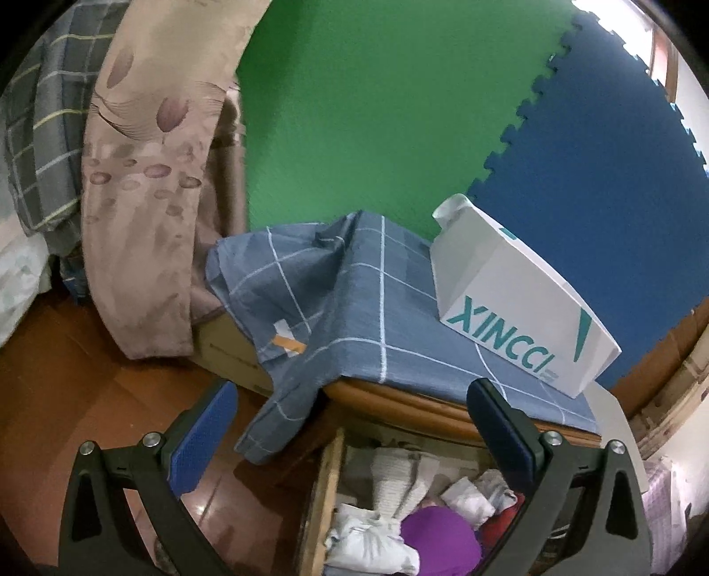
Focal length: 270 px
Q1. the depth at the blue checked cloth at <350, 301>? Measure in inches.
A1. 9.7

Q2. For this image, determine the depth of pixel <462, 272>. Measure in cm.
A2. 28.2

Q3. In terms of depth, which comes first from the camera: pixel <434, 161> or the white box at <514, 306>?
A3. white box at <514, 306>

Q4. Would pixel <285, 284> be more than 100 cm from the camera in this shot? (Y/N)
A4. N

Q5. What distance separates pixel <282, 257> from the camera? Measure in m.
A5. 0.463

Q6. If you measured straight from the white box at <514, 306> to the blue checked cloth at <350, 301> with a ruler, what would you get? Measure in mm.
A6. 174

